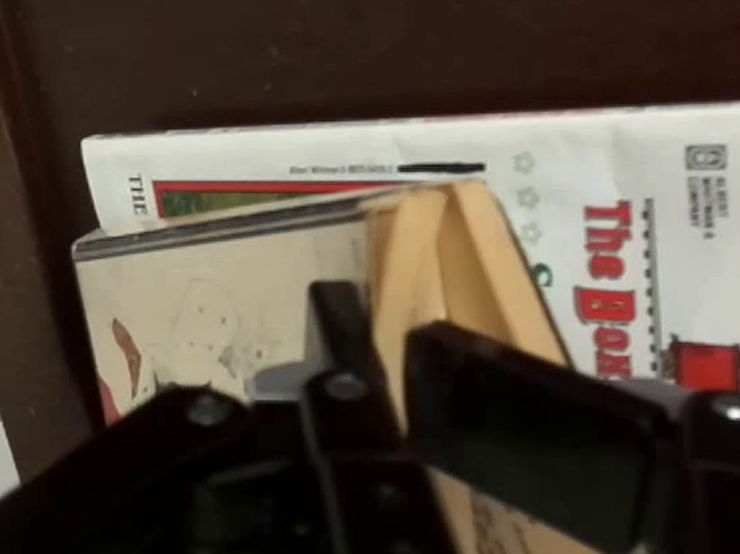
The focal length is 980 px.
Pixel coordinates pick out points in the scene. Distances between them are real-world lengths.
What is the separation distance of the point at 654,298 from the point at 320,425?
0.11 meters

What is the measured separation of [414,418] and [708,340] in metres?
0.08

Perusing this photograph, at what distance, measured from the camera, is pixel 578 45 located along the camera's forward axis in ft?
0.74

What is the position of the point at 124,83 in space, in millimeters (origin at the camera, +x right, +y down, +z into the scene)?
(-79, -62, 304)

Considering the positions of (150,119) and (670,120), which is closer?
(670,120)

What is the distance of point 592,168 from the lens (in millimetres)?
208

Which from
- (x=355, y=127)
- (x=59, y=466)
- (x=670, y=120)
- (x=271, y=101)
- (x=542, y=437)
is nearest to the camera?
(x=59, y=466)

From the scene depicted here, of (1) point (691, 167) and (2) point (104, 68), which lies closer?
(1) point (691, 167)

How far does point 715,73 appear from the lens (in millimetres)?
213

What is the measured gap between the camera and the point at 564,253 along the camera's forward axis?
8.52 inches

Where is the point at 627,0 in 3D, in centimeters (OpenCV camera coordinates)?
(5.3, -5.8, 21.5)

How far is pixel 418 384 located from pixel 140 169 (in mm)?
153

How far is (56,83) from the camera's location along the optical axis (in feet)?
1.06

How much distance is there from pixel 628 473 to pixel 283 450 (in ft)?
0.13

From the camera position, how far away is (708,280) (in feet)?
0.67

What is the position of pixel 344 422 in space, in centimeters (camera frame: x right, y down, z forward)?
(-0.3, 1.8, 12.1)

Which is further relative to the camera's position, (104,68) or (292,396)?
(104,68)

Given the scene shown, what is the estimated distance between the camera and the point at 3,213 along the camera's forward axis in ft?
1.11

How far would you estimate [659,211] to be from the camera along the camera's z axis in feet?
0.67

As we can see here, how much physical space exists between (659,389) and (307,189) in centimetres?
12.3

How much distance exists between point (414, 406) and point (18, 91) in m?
0.24

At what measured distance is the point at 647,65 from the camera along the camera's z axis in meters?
0.22

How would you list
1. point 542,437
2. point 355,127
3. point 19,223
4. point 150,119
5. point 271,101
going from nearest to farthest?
point 542,437 < point 355,127 < point 271,101 < point 150,119 < point 19,223
